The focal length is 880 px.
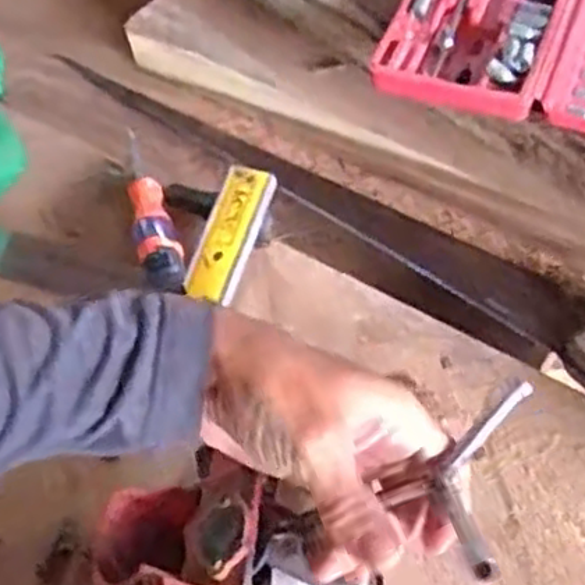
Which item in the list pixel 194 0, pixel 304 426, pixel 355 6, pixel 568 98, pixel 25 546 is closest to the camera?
pixel 304 426

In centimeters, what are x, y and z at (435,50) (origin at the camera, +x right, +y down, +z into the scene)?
(11.1, -18.7, 68.5)

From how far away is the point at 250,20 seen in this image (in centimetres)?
83.6

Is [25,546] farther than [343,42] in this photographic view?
No

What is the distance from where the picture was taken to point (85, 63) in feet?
2.999

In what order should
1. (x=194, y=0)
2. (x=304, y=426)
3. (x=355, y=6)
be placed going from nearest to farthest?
(x=304, y=426), (x=355, y=6), (x=194, y=0)

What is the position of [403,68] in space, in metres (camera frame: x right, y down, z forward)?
(0.083, -0.168, 0.665)

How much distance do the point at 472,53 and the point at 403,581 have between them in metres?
0.402

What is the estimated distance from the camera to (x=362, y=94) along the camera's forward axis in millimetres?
778

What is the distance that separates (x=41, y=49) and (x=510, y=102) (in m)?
0.520

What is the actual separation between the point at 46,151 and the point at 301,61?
23.7 centimetres

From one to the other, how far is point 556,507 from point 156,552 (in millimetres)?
247

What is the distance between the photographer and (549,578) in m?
0.515

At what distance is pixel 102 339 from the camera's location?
1.270 feet

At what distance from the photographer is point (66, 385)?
38.3cm

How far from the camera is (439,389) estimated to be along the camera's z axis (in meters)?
0.606

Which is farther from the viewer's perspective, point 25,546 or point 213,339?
point 25,546

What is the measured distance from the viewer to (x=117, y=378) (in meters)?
0.390

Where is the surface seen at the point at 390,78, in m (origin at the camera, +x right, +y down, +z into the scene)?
(0.074, -0.160, 0.664)

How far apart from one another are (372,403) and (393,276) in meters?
0.339

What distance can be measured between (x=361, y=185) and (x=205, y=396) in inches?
16.83

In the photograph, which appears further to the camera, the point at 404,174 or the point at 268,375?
the point at 404,174

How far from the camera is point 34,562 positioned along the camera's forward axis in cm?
56.4
